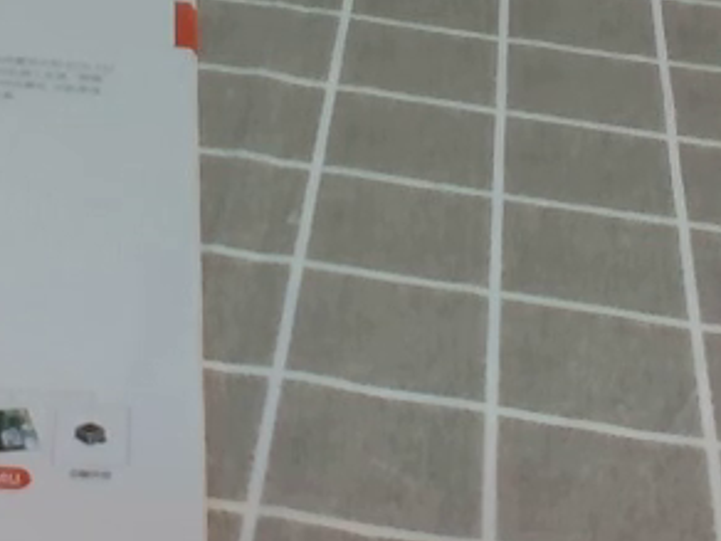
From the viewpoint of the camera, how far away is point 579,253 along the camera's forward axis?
0.388 m

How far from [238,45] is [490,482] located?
0.556ft

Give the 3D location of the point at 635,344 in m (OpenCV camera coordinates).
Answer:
(0.066, 0.018, 0.366)

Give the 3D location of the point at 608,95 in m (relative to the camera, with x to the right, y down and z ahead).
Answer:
(0.073, -0.052, 0.443)

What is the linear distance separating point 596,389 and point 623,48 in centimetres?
14.9

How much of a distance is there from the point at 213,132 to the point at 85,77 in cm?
4.1

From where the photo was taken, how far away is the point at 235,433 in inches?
12.83

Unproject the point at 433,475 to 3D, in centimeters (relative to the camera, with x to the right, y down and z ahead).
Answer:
(1.6, 4.4, 32.5)

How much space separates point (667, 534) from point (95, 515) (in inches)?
4.74

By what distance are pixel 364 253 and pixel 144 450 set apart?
87 millimetres

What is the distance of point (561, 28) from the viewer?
0.467 m

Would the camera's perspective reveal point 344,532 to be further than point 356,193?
No

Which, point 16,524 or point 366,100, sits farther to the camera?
point 366,100

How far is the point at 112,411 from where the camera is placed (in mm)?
323

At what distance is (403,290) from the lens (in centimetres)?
36.8

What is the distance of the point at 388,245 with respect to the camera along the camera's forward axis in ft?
1.245

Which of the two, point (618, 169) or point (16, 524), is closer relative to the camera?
point (16, 524)

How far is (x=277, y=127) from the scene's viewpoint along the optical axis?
0.410m

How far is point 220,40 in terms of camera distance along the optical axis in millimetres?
437

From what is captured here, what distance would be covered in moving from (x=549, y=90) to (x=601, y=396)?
0.400 ft

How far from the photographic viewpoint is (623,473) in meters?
0.334
